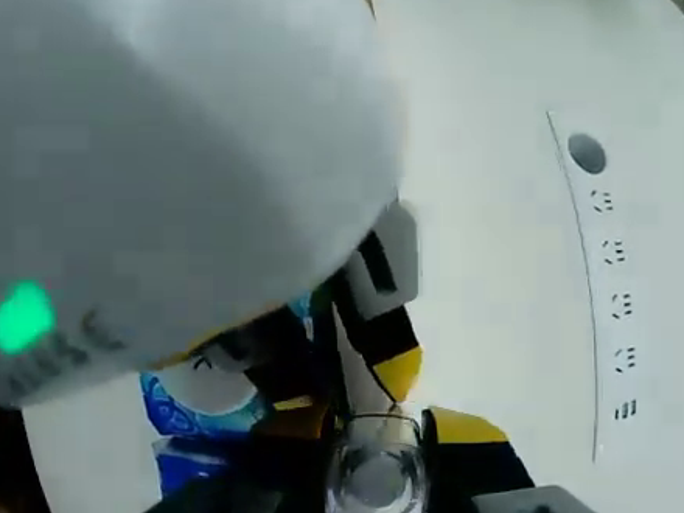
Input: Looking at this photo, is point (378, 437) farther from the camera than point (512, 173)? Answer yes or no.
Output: No.
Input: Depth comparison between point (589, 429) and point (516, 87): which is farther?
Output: Point (516, 87).
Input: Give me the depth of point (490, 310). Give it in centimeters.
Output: Approximately 19.1 cm.
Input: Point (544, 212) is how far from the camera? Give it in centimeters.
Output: Approximately 20.2 cm.
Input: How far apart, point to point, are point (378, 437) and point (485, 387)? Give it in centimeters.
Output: Approximately 13.0 cm.
